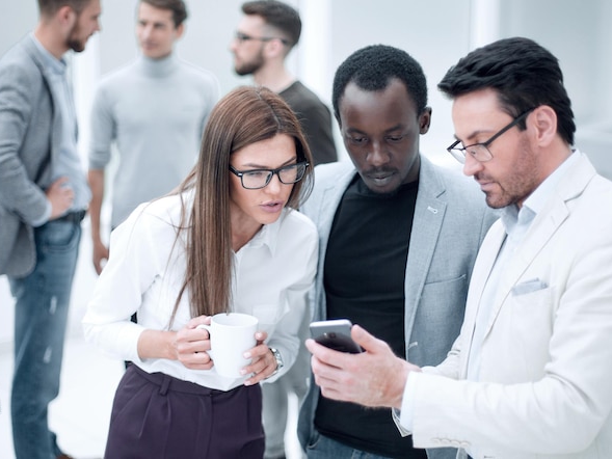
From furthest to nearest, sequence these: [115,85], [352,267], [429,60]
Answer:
[429,60] → [115,85] → [352,267]

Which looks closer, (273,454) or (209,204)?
(209,204)

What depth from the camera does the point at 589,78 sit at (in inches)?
183

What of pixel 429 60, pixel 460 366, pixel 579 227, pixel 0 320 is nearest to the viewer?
pixel 579 227

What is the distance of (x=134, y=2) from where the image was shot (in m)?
4.29

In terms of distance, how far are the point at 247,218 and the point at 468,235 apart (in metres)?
0.49

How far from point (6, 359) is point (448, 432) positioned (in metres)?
3.39

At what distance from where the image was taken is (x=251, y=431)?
1.61 m

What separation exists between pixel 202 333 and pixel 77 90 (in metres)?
3.25

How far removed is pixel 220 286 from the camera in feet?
5.00

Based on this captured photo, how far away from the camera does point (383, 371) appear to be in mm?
1223

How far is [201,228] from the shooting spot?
1.52 metres

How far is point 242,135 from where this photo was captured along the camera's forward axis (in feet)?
4.94

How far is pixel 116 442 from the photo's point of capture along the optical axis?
1.57 m

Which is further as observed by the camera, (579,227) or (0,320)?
(0,320)

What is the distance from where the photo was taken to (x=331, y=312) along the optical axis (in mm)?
1733

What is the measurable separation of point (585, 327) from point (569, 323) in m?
0.02

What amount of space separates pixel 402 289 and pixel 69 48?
173cm

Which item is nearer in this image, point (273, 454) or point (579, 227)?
point (579, 227)

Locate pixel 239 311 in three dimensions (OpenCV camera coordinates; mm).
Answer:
(-144, 176, 1605)

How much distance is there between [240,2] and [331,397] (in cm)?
390

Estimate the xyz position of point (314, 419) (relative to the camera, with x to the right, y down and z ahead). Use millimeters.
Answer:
(20, 451, 1765)

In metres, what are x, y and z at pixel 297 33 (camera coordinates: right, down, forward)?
(-0.04, -0.92, 3.47)
